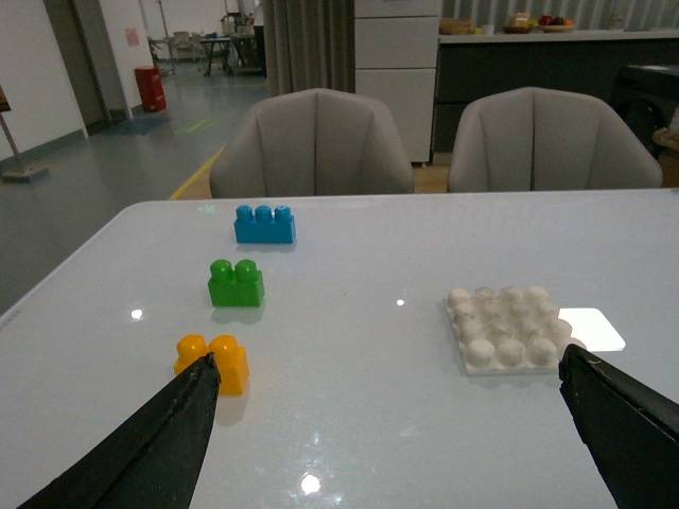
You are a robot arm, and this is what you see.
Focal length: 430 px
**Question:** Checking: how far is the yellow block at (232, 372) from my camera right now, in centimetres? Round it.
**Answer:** approximately 41 centimetres

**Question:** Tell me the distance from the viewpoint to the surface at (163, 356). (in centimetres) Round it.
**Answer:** approximately 48 centimetres

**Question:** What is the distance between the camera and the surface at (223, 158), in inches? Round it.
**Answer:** approximately 40 inches

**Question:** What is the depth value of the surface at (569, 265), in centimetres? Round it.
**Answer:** approximately 63 centimetres

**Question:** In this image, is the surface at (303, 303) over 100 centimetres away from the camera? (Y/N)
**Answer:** N

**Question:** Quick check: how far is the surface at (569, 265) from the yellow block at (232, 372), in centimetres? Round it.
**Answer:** approximately 51 centimetres

